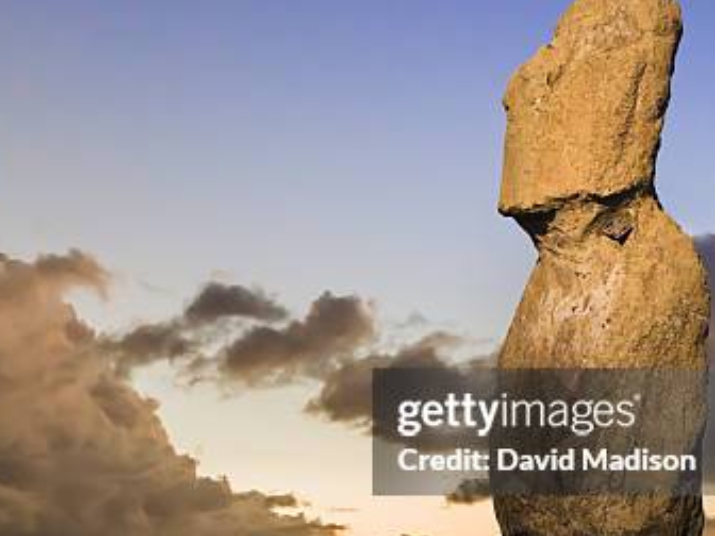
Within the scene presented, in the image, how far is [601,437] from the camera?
12039 millimetres

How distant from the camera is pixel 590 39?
1235cm

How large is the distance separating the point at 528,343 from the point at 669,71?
2.22 meters

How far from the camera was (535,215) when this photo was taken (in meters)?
12.4

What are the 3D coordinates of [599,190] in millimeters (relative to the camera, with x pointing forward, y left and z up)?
(12121, -1708, 550)

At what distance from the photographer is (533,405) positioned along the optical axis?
1228cm

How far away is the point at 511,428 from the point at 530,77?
259 centimetres

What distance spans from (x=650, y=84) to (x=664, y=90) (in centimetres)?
16

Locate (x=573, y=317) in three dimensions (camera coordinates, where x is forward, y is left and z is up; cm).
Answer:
(1224, -154, -36)

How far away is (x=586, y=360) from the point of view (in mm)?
12068

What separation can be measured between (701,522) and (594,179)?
2588 millimetres

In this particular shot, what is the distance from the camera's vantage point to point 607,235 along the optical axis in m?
12.3

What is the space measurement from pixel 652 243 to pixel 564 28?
1.72 metres

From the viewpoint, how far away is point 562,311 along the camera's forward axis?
40.4 feet

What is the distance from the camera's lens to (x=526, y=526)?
1224 cm

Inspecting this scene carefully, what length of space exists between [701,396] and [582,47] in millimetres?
2653

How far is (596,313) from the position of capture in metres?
12.1

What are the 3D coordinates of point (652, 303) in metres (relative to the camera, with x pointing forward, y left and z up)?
(12.09, -2.08, -0.25)
